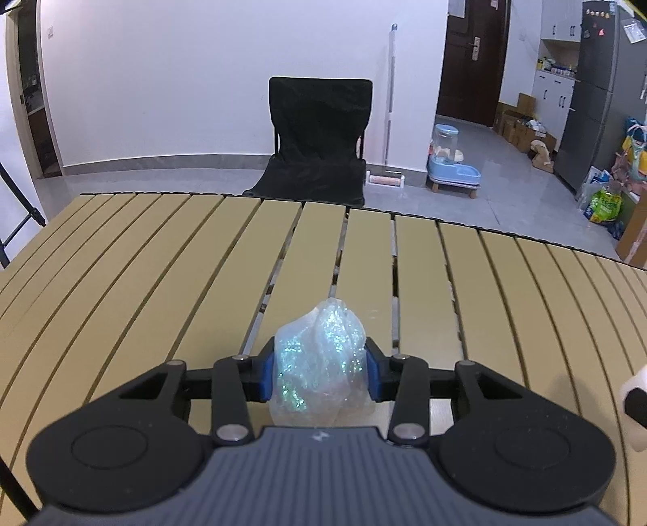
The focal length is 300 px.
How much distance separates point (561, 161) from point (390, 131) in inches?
76.48

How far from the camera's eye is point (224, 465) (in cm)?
4.7

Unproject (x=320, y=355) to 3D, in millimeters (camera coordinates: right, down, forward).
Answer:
(-1, 35, 122)

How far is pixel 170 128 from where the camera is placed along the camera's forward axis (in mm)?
1538

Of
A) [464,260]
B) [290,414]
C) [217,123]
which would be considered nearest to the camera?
[290,414]

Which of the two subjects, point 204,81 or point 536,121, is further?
point 536,121

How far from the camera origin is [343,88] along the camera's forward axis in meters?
0.88

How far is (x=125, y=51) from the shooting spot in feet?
3.88

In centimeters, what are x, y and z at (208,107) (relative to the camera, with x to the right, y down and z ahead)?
(-64.0, -91.4, 142.6)

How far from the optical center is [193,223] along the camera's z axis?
360 mm

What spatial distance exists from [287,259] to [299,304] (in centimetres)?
6.3

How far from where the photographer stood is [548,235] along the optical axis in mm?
1310

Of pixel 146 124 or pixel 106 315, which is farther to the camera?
pixel 146 124

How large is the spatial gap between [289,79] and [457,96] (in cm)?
304.2

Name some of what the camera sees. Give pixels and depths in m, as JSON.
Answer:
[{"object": "slatted table", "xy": [161, 263], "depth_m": 0.302}]

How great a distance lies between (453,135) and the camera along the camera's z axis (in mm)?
1355

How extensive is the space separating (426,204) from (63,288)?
58.10 inches

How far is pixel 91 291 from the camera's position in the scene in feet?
0.87
